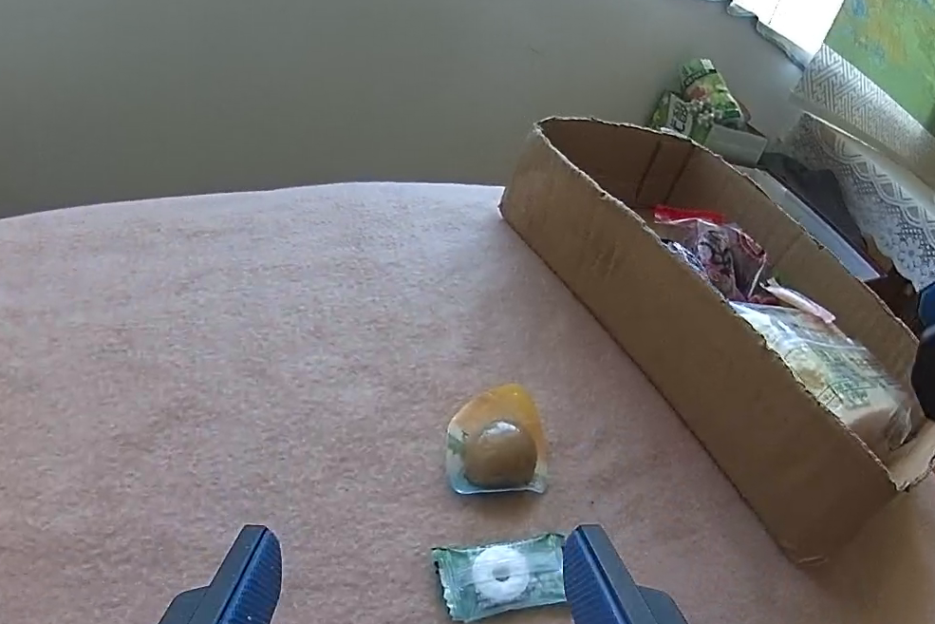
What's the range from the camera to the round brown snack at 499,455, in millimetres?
The depth is 197 millimetres.
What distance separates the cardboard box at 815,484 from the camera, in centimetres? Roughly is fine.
About 19 centimetres from the camera.
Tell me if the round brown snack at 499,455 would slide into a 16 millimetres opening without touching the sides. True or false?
False.
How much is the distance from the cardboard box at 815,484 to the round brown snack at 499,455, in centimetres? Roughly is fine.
Roughly 13 centimetres in a straight line.
